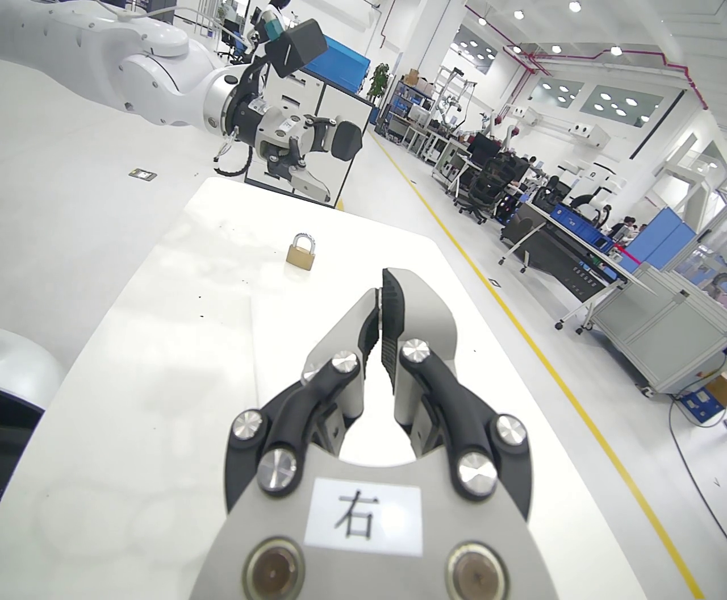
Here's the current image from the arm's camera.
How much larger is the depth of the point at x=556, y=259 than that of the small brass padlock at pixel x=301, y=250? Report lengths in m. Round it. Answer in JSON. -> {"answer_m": 2.39}
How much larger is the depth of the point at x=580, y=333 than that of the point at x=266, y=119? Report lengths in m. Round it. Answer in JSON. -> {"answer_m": 2.25}
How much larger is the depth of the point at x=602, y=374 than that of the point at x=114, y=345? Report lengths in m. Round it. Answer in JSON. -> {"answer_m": 1.89}
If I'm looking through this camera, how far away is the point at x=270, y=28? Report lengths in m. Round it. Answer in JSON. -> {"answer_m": 0.25}
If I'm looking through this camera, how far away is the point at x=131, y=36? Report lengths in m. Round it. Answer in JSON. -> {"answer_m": 0.26}
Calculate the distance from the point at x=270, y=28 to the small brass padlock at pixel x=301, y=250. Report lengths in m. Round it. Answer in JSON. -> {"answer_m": 0.28}
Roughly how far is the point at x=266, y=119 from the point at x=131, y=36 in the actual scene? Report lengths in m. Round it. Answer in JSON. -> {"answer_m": 0.18}
